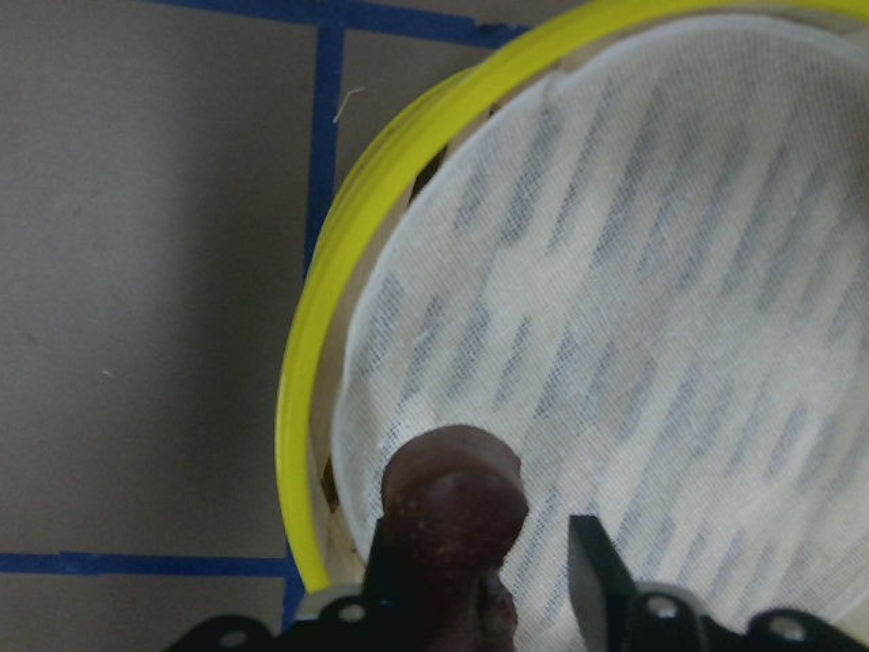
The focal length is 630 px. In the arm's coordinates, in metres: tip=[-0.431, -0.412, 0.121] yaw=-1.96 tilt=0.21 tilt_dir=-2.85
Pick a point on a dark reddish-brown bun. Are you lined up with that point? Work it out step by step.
Dark reddish-brown bun: pixel (455, 507)
Going straight down, the gripper lands at: (486, 553)
Error right in the picture ≈ -0.009 m
Error up in the picture ≈ 0.020 m
Picture right, in the arm's axes = (cos(yaw), sin(yaw)) = (cos(-1.96), sin(-1.96)) = (-0.379, -0.925)
Picture up, in the arm's axes = (-sin(yaw), cos(yaw)) = (0.925, -0.379)
Move = error right × picture right + error up × picture up = -0.009 × (-0.379, -0.925) + 0.020 × (0.925, -0.379) = (0.022, 0.001) m
New position = tip + move = (-0.431, -0.412) + (0.022, 0.001) = (-0.409, -0.411) m
Distance to move = √(0.022² + 0.001²) = 0.022 m
Lined up (within 0.02 m)? 0.022 ≥ 0.02, so no
